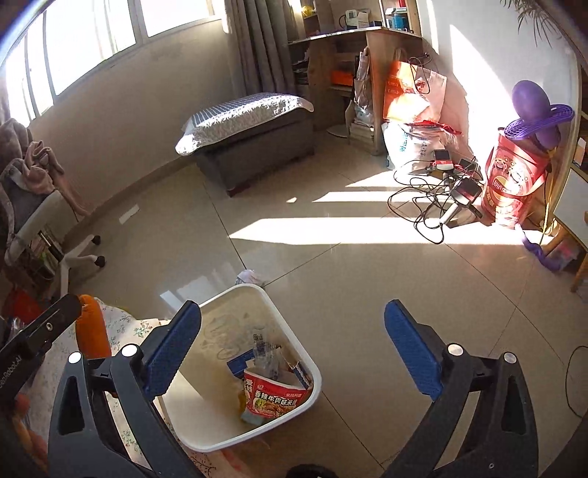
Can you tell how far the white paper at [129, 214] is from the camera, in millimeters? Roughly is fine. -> approximately 1214 millimetres
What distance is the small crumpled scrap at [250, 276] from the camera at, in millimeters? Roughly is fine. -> approximately 628 millimetres
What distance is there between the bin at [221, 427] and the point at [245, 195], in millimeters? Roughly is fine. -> approximately 936 millimetres
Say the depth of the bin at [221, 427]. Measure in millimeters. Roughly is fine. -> approximately 293 millimetres
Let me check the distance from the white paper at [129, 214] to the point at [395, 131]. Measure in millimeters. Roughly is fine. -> approximately 1637 millimetres
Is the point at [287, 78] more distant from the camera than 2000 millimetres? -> nope
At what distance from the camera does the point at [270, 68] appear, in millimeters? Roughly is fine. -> approximately 1219 millimetres
